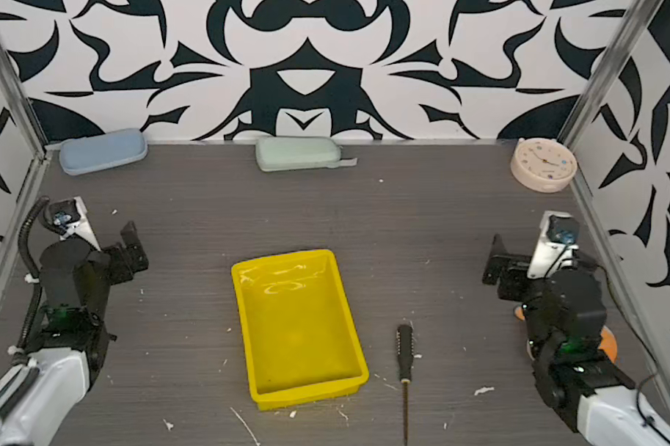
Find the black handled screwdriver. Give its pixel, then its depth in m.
(403, 339), 0.923 m
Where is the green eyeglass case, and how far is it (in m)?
(272, 155), 1.171 m
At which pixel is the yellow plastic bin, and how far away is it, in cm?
(300, 342), 93.0 cm
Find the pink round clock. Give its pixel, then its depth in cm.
(542, 164), 116.5 cm
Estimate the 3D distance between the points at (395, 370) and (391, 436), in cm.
10.6
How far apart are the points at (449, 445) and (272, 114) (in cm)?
73.4
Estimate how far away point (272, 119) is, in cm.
123.5
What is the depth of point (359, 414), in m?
0.864
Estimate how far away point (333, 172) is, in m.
1.175
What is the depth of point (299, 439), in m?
0.841
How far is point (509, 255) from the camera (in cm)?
75.9
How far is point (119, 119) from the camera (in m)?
1.231
